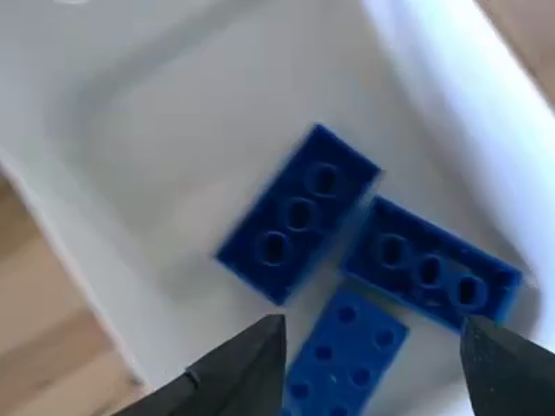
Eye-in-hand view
**Question:** I'd like the real length of the blue block at pixel (274,246), please. In centimeters, please. Digits only.
**Answer:** 6.3

**Question:** How much is the width of the blue block at pixel (274,246) (centimeters)? Digits only.
**Answer:** 3.0

**Question:** Does a 1 centimeter opening suffice to grasp the blue brick at pixel (410,259) across its width? (yes/no)
**Answer:** No.

**Question:** how long the blue brick at pixel (410,259) in real life
In centimeters, please. Digits only.
**Answer:** 6.2

**Question:** Let me check the distance from the blue brick at pixel (410,259) to the blue block at pixel (274,246). In centimeters, please. Digits only.
**Answer:** 5.1

